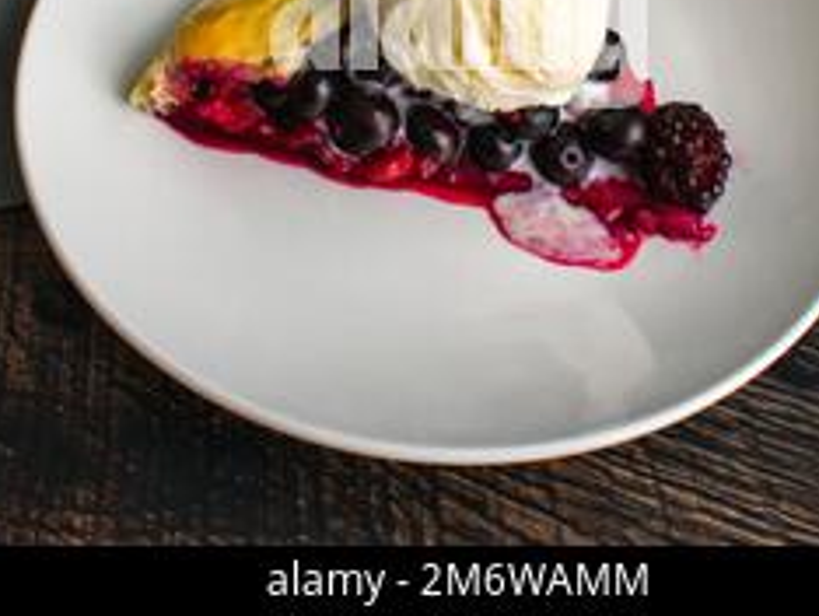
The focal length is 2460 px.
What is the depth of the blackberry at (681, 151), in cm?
60.7
